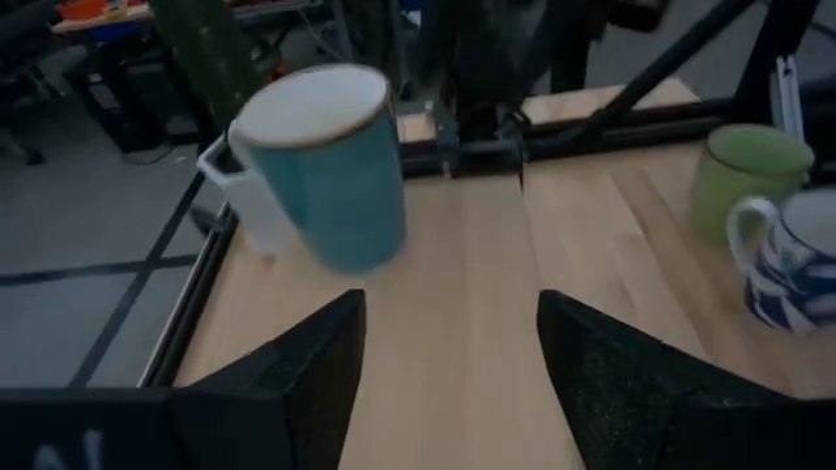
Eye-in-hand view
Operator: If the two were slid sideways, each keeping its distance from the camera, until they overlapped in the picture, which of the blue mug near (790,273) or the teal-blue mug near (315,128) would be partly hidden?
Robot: The blue mug.
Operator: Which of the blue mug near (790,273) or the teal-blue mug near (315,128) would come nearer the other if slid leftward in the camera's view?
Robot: The blue mug.
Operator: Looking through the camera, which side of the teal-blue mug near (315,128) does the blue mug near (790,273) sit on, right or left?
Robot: Right.
